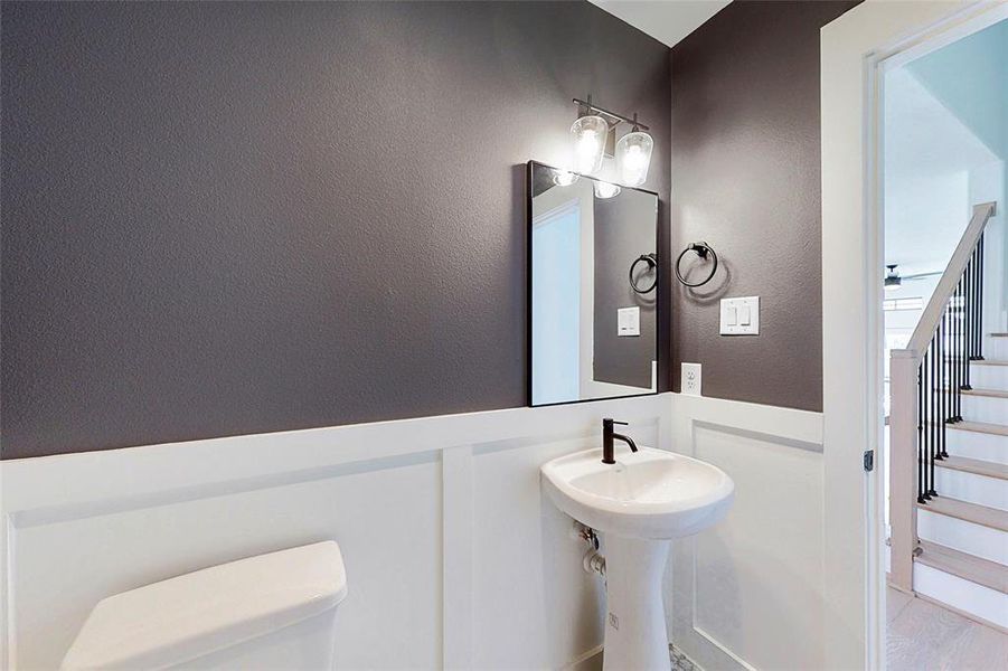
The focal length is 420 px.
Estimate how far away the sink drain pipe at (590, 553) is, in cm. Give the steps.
Edge pixels: (585, 525), (595, 574)
Real size ≈ 16.3 cm
Size in the image = √((595 − 585)² + (574 − 525)²) = 50 px
Distance from the camera = focal length × real size ÷ size in the image = 420 × 16.3 ÷ 50 = 136.9 cm
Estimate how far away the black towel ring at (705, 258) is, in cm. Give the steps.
Edge pixels: (696, 242), (696, 288)
Real size ≈ 16.9 cm
Size in the image = 288 − 242 = 46 px
Distance from the camera = focal length × real size ÷ size in the image = 420 × 16.9 ÷ 46 = 154.3 cm
